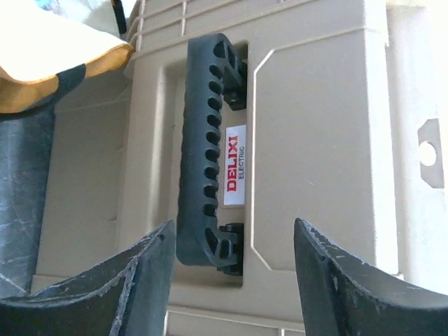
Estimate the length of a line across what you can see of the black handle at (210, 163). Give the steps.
Actual size: about 13.4 cm
Opposite edges: (209, 266), (213, 34)
Size in pixels = sqrt((213 - 209)^2 + (266 - 34)^2) = 232 px
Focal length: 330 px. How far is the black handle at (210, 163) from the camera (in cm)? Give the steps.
Depth = focal length * actual size / size in pixels = 330 * 13.4 / 232 = 19.1 cm
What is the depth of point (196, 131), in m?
0.181
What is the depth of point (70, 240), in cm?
34.8
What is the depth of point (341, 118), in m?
0.196
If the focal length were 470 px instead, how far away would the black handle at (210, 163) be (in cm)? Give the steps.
Depth = focal length * actual size / size in pixels = 470 * 13.4 / 232 = 27.1 cm
